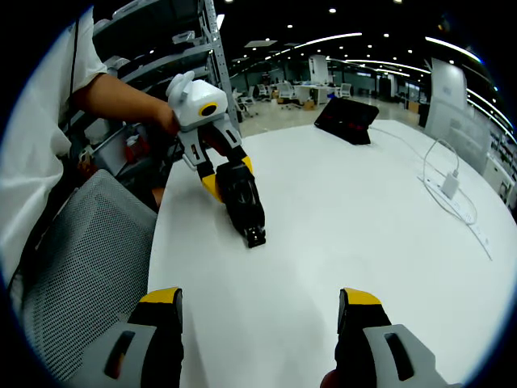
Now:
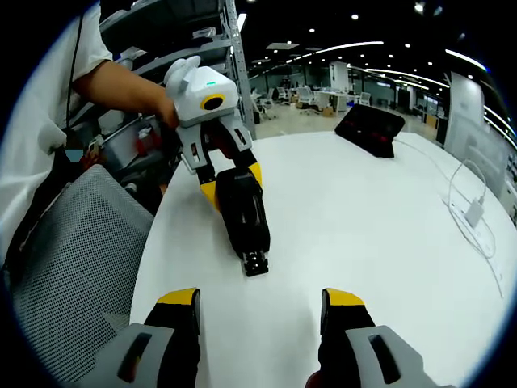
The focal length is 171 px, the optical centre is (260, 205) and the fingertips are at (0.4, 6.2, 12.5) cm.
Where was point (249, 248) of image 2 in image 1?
[248, 225]
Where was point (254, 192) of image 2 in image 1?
[249, 178]
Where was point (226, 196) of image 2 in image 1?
[225, 184]
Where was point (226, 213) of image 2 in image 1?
[228, 197]
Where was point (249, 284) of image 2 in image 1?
[251, 255]
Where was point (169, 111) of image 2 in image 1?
[167, 118]
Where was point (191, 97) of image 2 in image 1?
[191, 106]
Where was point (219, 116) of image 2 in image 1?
[212, 121]
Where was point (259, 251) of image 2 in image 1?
[257, 226]
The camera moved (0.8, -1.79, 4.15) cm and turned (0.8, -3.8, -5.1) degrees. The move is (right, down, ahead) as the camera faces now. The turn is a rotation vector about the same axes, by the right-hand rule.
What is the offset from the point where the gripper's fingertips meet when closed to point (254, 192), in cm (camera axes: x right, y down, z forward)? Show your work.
In image 1: (249, 178)
Lens distortion: small
Corrected for the turn = (249, 178) rotated by (-0.8, 3.8, 5.1) degrees = (263, 180)
Parallax in y = 180 - 192 = -12 px
Pixels from centre = 180 - 205 = -25 px
Depth = (focal length · move down - pixels from centre · move ahead) / parallax = (171 · (-1.79) - (-25) · 4.15) / (-12) = (-306.09 - (-103.75)) / (-12) = -202.34 / (-12) = 16.9 cm
Right of the camera = (x - centre x) · depth / focal length = (254 - 260) · 16.9 / 171 = -0.6 cm
Down from the camera = (y - centre y) · depth / focal length = (192 - 205) · 16.9 / 171 = -1.3 cm
From the fingertips = (right, down, depth) - fingertips = (-0.6, -1.3, 16.9) - (0.4, 6.2, 12.5) = (-1.0, -7.5, 4.4) cm
Is that point where the fingertips would close? no
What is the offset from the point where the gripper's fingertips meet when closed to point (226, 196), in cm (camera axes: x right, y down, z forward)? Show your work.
In image 1: (225, 184)
Lens distortion: too large to triangulate
Depth by eye ≈ 17.3 cm
Right of the camera = (x - centre x) · depth / focal length = (226 - 260) · 17.3 / 171 = -3.4 cm
Down from the camera = (y - centre y) · depth / focal length = (196 - 205) · 17.3 / 171 = -0.9 cm
From the fingertips = (right, down, depth) - fingertips = (-3.4, -0.9, 17.3) - (0.4, 6.2, 12.5) = (-3.8, -7.1, 4.8) cm
Is that point where the fingertips would close? no
